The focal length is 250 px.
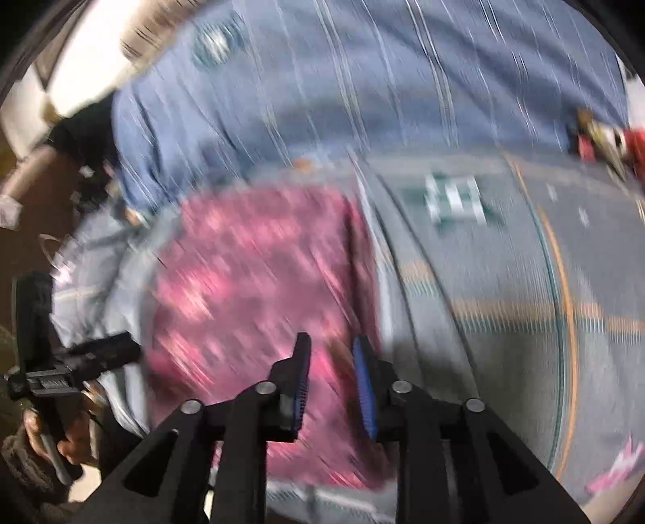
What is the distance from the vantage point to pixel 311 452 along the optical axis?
12.4cm

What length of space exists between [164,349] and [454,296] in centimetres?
25.3

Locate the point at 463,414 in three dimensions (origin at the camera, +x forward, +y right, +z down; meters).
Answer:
(0.060, 0.043, 0.044)

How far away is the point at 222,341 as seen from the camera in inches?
6.93

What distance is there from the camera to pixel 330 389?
0.136 meters

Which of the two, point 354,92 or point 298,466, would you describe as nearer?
point 298,466

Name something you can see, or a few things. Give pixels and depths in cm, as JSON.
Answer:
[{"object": "cloth", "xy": [250, 290], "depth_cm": 19.1}]

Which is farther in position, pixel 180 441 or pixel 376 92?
pixel 376 92

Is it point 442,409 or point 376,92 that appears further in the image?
point 376,92

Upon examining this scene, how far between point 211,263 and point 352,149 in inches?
11.85

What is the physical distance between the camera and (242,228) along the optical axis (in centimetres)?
24.1

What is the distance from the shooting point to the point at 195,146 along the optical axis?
1.460 ft

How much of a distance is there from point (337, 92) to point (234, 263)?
1.052 feet

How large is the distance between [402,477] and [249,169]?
52.8 centimetres

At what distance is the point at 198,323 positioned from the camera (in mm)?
191

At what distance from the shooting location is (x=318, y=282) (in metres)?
0.177

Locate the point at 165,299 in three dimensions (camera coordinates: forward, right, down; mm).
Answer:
(217, -167, 26)

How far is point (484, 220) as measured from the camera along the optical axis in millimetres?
194
